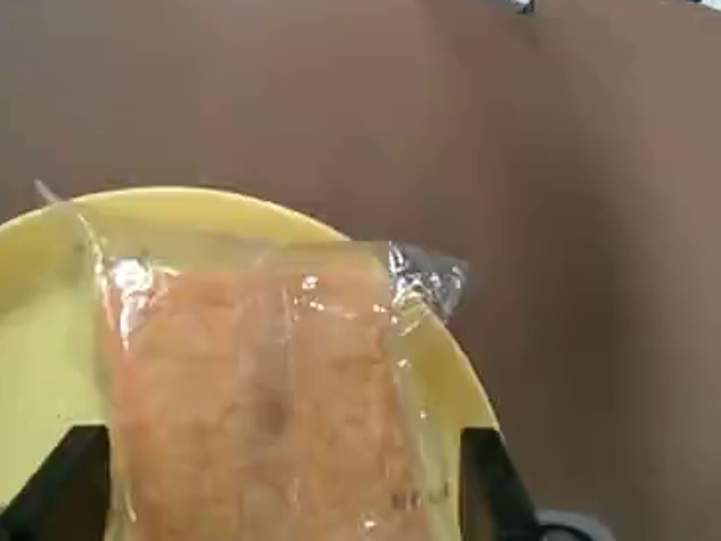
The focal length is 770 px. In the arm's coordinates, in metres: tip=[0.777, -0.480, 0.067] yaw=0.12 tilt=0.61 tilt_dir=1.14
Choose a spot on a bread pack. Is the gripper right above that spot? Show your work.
Bread pack: at (267, 393)
Going straight down, the gripper lands at: (271, 457)
Gap right in the image ≈ -0.001 m
Gap up in the image ≈ 0.013 m
Image right, in the arm's axes = (cos(yaw), sin(yaw)) = (cos(0.12), sin(0.12)) = (0.993, 0.120)
Image up, in the arm's axes = (-sin(yaw), cos(yaw)) = (-0.120, 0.993)
Move = gap right × image right + gap up × image up = -0.001 × (0.993, 0.120) + 0.013 × (-0.120, 0.993) = (-0.003, 0.013) m
Target = tip + move = (0.777, -0.480) + (-0.003, 0.013) = (0.774, -0.467) m
Distance to move = √((-0.003)² + 0.013²) = 0.013 m
Lined up (within 0.02 m)? 0.013 < 0.02, so yes
